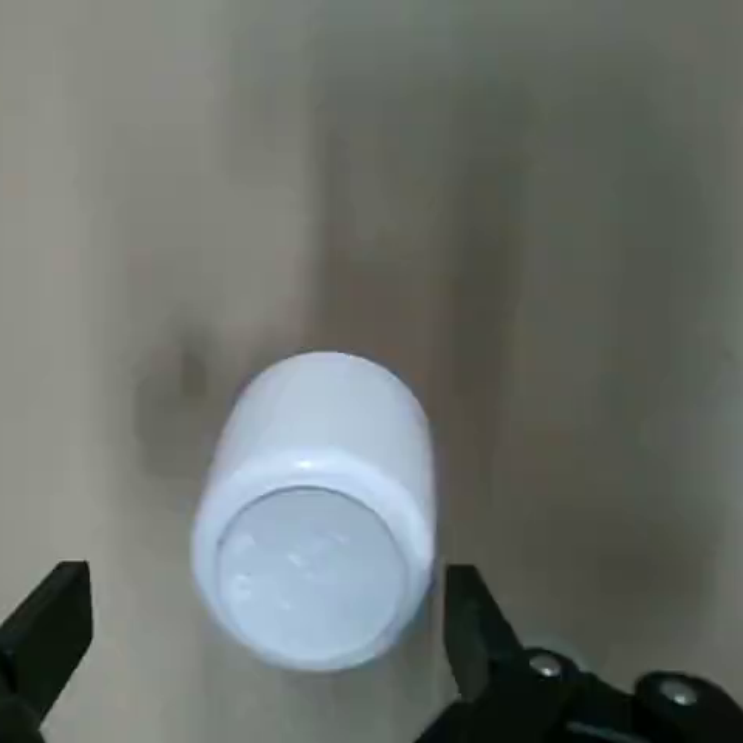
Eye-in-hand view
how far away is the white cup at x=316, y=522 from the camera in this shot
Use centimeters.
approx. 13.1 centimeters
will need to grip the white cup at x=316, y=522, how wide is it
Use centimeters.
approx. 5.4 centimeters
